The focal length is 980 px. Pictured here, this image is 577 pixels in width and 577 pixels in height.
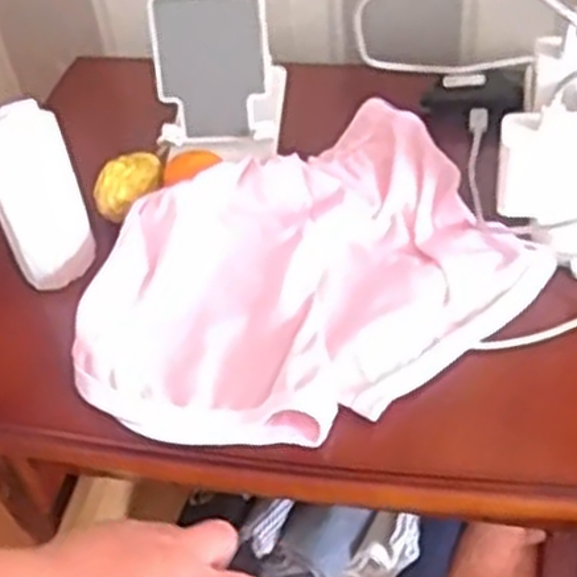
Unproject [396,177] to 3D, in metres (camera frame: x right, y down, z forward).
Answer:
(0.070, -0.070, 0.643)

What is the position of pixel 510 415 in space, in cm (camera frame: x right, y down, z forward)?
(12.6, 7.2, 54.8)

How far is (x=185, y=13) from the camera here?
0.689m

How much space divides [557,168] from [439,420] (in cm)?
16.9

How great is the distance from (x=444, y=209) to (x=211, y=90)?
0.185 metres

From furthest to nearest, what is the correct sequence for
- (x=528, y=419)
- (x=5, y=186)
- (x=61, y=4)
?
(x=61, y=4)
(x=5, y=186)
(x=528, y=419)

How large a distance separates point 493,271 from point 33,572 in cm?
32.5

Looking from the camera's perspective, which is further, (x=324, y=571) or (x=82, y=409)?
(x=324, y=571)

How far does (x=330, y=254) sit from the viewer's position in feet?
2.050

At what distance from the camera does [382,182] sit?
2.113 feet

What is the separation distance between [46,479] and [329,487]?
0.234m

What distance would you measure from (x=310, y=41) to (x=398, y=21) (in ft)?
0.277

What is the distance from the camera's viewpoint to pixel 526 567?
0.637 metres

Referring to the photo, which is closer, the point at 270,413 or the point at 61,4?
the point at 270,413

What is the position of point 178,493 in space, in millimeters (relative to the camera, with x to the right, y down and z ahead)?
(-86, 161, 757)

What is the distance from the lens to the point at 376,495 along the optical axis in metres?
0.543

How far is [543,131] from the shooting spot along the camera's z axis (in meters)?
0.582

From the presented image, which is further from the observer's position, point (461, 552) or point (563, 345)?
point (461, 552)

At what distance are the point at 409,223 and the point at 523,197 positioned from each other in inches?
2.90

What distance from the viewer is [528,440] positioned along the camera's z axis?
0.538 meters

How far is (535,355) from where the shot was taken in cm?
56.7

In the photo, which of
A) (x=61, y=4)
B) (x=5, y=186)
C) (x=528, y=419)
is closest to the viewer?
(x=528, y=419)

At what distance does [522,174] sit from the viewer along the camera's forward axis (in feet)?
1.961
